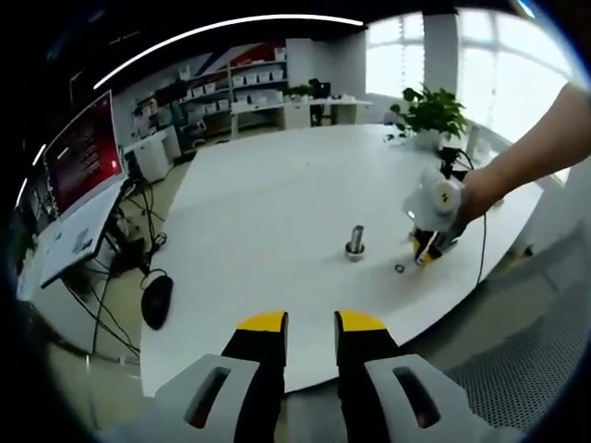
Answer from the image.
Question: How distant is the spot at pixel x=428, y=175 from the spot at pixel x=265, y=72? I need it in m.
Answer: About 5.42 m.

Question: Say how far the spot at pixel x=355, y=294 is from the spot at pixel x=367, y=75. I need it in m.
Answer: Estimated: 4.50 m.

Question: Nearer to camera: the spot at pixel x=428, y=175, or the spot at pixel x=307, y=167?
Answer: That's the spot at pixel x=428, y=175.

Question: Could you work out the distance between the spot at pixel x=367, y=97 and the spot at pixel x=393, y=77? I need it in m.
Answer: Just about 0.90 m.

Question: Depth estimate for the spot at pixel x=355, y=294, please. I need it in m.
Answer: It's roughly 0.29 m from the lens.

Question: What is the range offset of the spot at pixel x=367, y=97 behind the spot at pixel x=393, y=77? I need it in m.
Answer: By about 0.85 m.

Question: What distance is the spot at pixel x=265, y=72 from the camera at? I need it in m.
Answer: Somewhere near 3.79 m.

